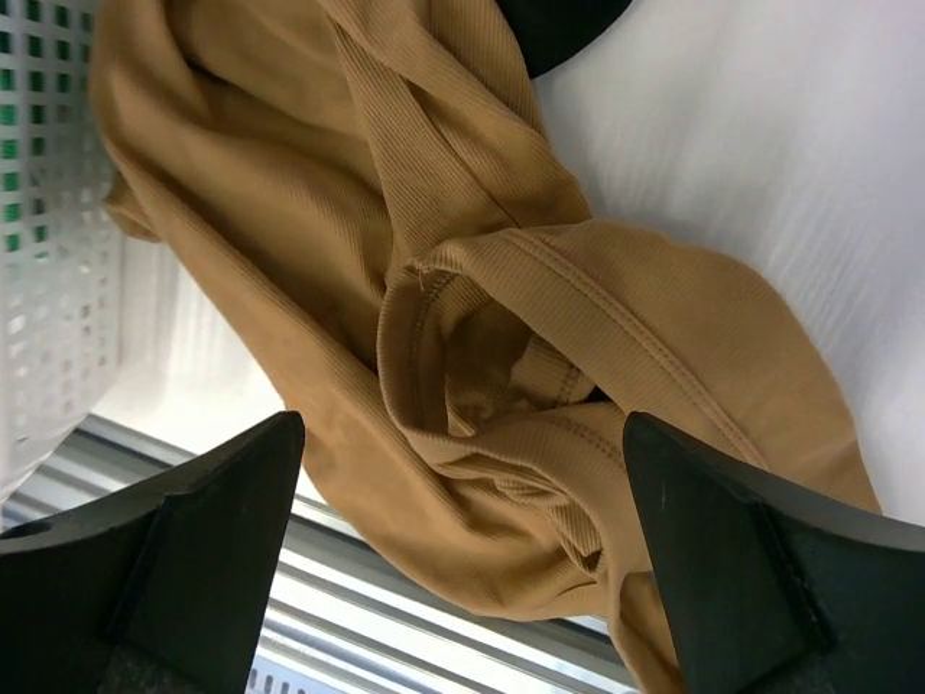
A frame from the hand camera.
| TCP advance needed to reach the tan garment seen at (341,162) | 12 cm. |
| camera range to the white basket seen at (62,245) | 22 cm. |
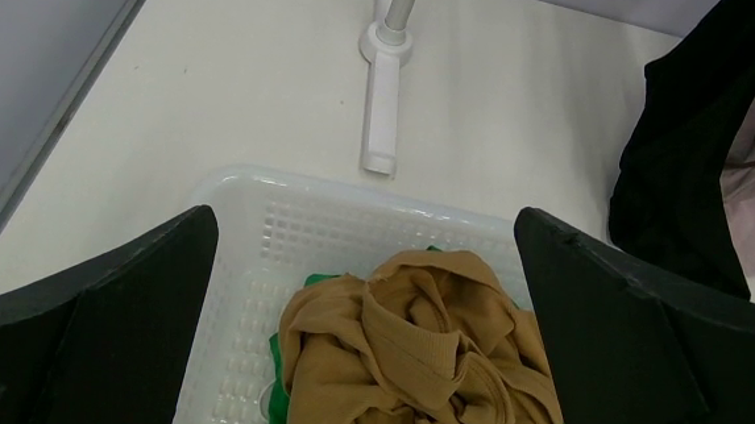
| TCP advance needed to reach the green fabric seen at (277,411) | 1 cm. |
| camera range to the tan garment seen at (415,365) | 29 cm. |
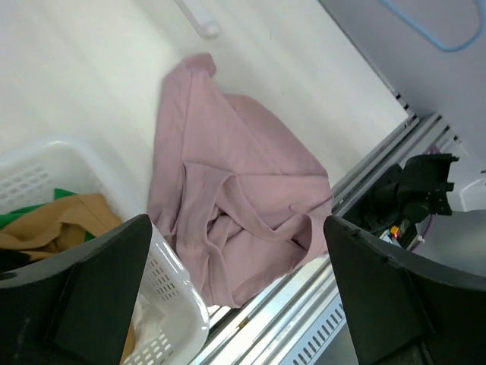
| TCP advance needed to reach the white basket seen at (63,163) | 14 cm. |
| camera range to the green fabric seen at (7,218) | 29 cm. |
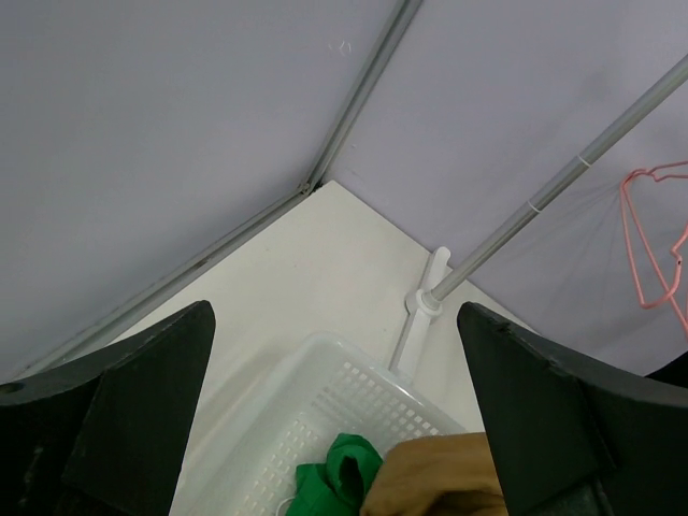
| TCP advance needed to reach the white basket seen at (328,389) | 11 cm. |
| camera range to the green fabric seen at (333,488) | 40 cm. |
